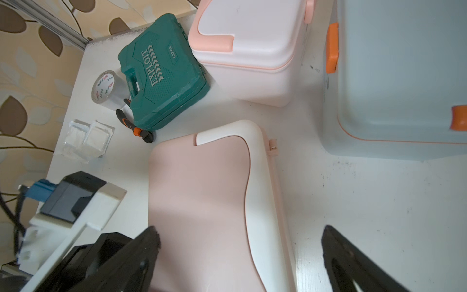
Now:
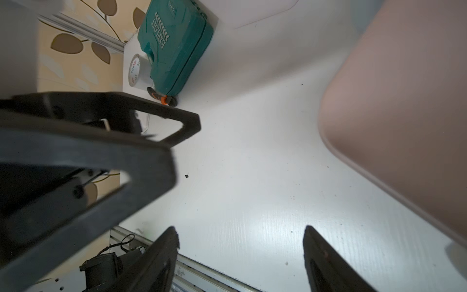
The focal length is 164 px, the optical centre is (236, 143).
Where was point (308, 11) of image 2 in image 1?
[293, 115]
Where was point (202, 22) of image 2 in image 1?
[203, 81]
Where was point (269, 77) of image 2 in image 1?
hidden
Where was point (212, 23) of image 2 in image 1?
[209, 82]
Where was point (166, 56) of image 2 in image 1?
[156, 96]
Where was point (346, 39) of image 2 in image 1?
[317, 149]
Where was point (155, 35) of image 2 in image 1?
[145, 68]
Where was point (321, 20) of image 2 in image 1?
[302, 127]
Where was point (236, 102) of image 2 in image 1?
hidden
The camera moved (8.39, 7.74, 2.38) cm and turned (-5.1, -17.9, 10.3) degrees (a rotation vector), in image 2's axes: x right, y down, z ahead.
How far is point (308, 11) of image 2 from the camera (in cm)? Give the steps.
Same point in image 1: (293, 115)
Lens distortion: small, but non-square pixels can throw off triangulation
Estimated depth ~ 24.0 cm
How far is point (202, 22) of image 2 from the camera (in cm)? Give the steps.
Same point in image 1: (203, 81)
Lens distortion: small, but non-square pixels can throw off triangulation
Estimated depth ~ 34.2 cm
